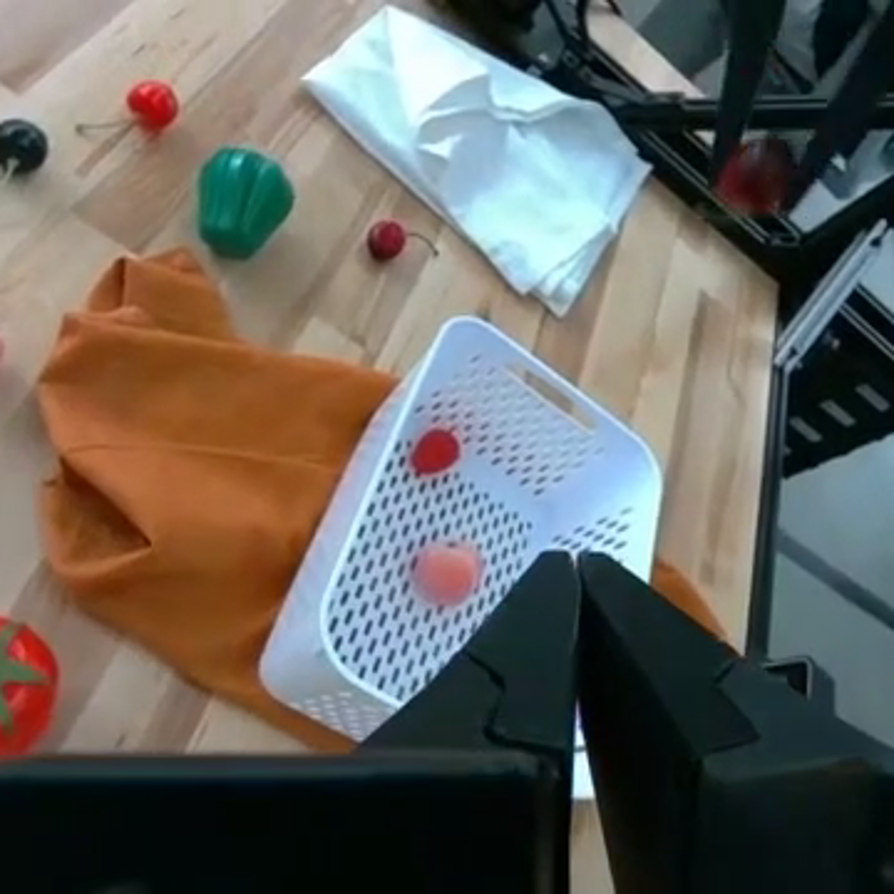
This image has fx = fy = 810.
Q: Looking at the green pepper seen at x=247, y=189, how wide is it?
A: 46 mm.
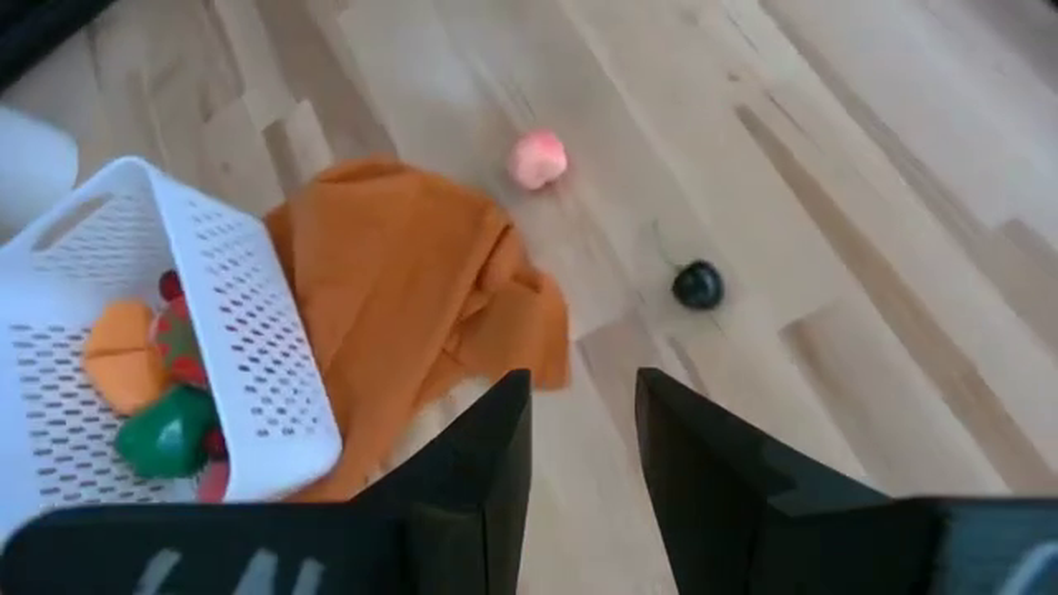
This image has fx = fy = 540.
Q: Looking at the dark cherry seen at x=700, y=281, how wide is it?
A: 24 mm.
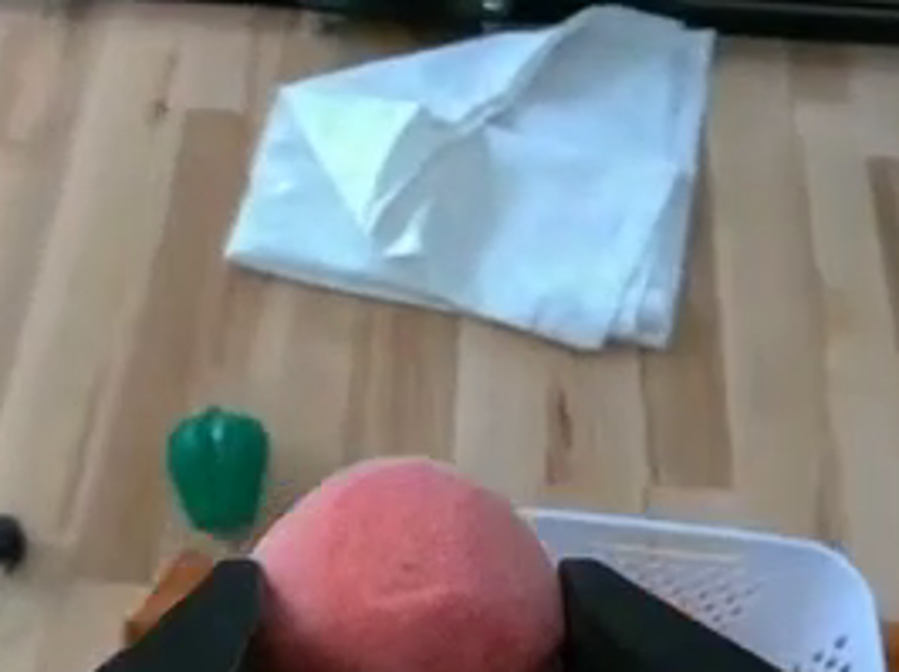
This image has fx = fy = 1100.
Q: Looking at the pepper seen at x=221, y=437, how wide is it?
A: 42 mm.
